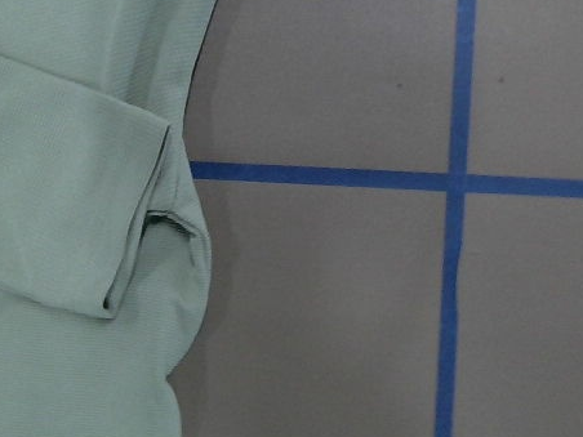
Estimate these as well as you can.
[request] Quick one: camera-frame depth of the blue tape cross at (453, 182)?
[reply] 32.0 centimeters
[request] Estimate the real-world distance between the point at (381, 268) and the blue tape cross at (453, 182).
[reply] 6.1 centimeters
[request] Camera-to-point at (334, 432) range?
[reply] 32.7 centimeters
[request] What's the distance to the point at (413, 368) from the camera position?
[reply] 32.3 centimeters
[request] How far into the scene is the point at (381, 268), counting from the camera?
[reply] 32.4 centimeters
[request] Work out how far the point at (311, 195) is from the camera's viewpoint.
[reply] 32.6 centimeters
